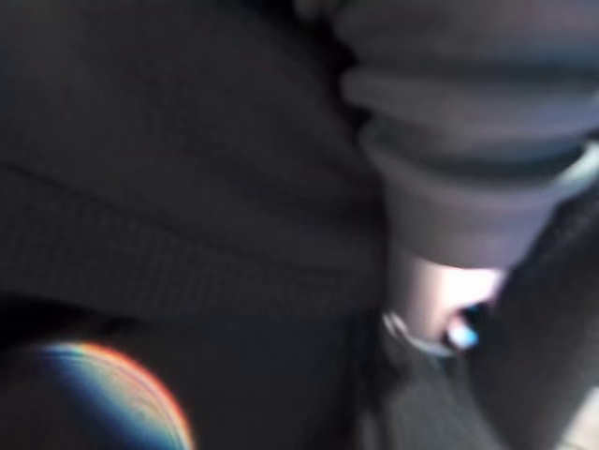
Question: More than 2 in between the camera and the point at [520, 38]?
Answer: yep

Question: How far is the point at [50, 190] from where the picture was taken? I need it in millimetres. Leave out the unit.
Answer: 84

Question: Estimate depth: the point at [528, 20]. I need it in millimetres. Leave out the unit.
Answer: 71

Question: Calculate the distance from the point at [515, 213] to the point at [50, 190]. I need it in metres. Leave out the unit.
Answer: 0.128

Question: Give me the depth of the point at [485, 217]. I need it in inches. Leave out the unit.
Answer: 3.0

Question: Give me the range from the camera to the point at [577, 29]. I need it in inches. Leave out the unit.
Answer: 2.8

